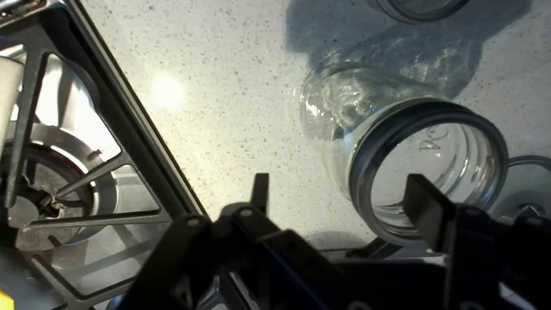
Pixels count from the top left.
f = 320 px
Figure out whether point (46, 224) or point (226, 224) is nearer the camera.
point (226, 224)
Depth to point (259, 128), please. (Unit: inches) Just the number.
13.0
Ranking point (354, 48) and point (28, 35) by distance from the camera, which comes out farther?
point (354, 48)
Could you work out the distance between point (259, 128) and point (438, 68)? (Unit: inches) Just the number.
7.8
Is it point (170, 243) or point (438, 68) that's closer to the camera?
point (170, 243)
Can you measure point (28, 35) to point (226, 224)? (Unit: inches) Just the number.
8.9
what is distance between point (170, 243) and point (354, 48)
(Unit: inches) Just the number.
10.6
